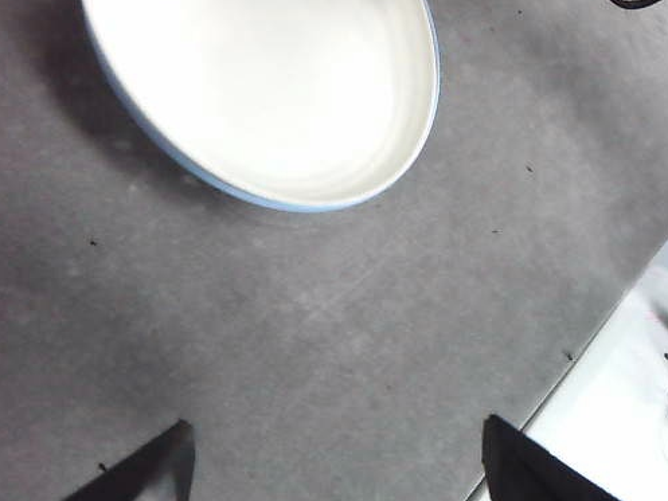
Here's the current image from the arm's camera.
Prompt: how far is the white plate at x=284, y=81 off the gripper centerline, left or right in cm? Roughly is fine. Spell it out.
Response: Four centimetres left.

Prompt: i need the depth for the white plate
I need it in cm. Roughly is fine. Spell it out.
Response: Thirty-seven centimetres.

